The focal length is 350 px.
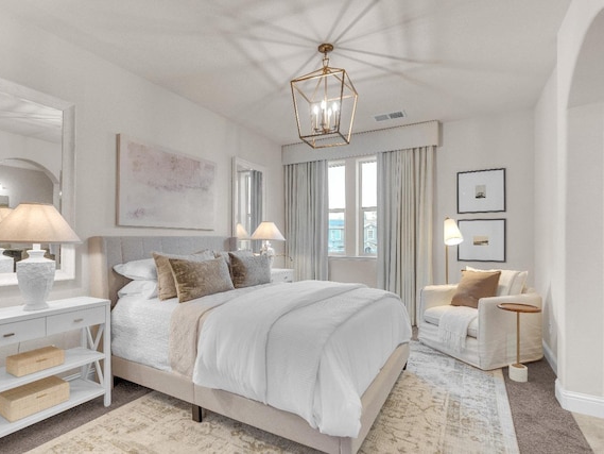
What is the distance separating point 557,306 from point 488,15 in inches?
88.6

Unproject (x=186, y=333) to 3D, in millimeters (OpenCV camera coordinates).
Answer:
(-773, 709, 2324)

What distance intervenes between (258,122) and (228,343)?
11.3ft

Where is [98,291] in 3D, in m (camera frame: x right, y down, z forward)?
(-1.68, 0.54, 2.86)

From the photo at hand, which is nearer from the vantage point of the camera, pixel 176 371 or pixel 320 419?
pixel 320 419

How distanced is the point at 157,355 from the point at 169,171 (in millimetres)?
1946

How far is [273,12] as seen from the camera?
2.44 meters

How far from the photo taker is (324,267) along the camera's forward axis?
5.54 m

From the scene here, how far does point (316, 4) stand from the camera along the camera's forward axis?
7.76 feet

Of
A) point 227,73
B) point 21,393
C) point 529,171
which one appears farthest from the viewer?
point 529,171

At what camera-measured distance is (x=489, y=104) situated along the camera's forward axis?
4.17m

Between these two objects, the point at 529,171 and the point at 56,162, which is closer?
the point at 56,162

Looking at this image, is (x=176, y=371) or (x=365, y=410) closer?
(x=365, y=410)

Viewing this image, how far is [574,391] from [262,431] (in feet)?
7.05

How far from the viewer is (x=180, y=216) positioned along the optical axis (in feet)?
12.5

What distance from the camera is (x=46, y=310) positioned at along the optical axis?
2213 millimetres

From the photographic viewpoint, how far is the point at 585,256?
241 cm

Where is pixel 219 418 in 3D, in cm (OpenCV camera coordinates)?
(-56, 129, 235)

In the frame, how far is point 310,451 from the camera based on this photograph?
6.55 feet

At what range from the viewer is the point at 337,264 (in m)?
5.55

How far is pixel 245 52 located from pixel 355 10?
1.01m

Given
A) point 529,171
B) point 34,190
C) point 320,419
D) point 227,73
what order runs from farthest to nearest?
point 529,171
point 227,73
point 34,190
point 320,419

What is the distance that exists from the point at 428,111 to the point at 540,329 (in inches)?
107
